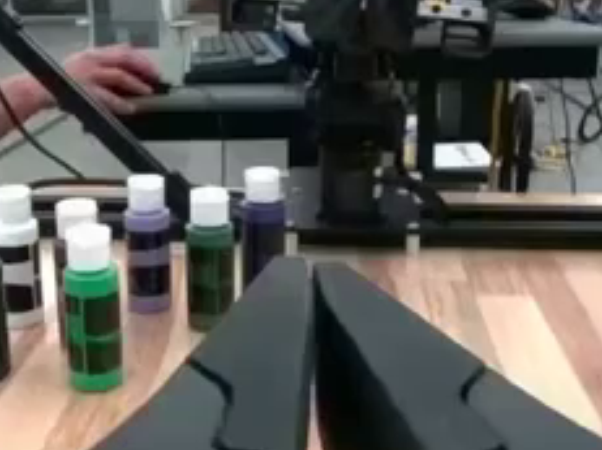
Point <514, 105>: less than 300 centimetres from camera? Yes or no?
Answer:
yes
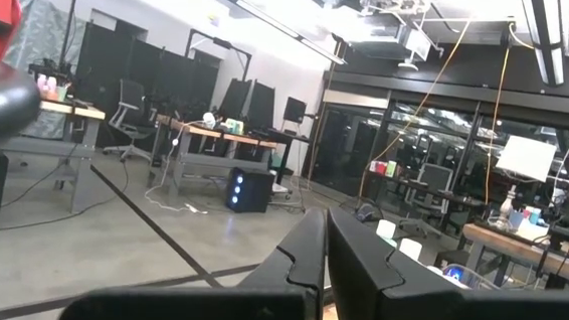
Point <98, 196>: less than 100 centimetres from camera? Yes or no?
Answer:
no
